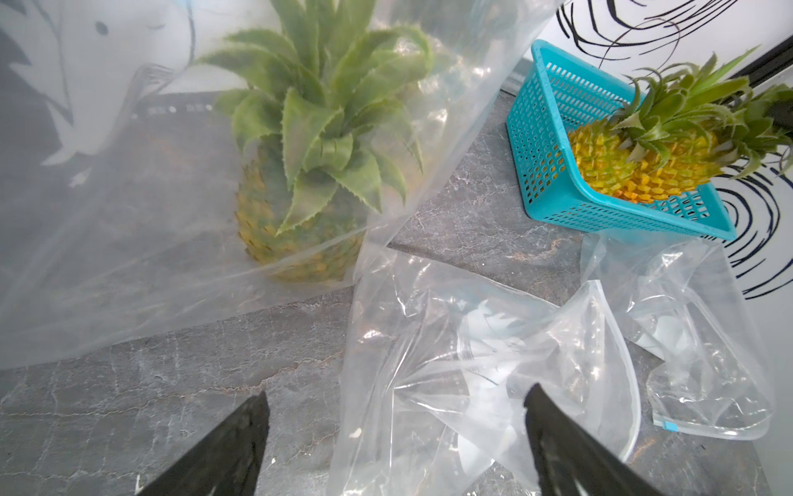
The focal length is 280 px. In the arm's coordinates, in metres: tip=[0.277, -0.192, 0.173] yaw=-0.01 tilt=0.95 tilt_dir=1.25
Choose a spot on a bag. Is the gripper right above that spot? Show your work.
Bag: pixel (452, 342)
Going straight down, the gripper lands at: (316, 392)
Error right in the image: about 0.139 m
Error up in the image: about 0.044 m
Image right, in the arm's axes = (cos(yaw), sin(yaw)) = (cos(-0.01), sin(-0.01)) = (1.000, -0.010)
Image up, in the arm's axes = (-sin(yaw), cos(yaw)) = (0.010, 1.000)
Move = error right * image right + error up * image up = 0.139 * (1.000, -0.010) + 0.044 * (0.010, 1.000) = (0.139, 0.043) m
Target = tip + move = (0.277, -0.192) + (0.139, 0.043) = (0.416, -0.149) m
Length of the move = sqrt(0.139^2 + 0.043^2) = 0.145 m
Lined up (within 0.02 m)? 0.145 >= 0.02, so no
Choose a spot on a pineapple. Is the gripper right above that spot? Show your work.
Pineapple: pixel (323, 188)
Going straight down, the gripper lands at: (316, 392)
Error right in the image: about -0.031 m (measured in the arm's xy plane; from this camera angle, the point appears right of the landing spot)
Error up in the image: about 0.082 m
Image right, in the arm's axes = (cos(yaw), sin(yaw)) = (cos(-0.01), sin(-0.01)) = (1.000, -0.010)
Image up, in the arm's axes = (-sin(yaw), cos(yaw)) = (0.010, 1.000)
Move = error right * image right + error up * image up = -0.031 * (1.000, -0.010) + 0.082 * (0.010, 1.000) = (-0.030, 0.082) m
Target = tip + move = (0.277, -0.192) + (-0.030, 0.082) = (0.247, -0.110) m
Length of the move = sqrt((-0.030)^2 + 0.082^2) = 0.087 m
Lined up (within 0.02 m)? 0.087 >= 0.02, so no
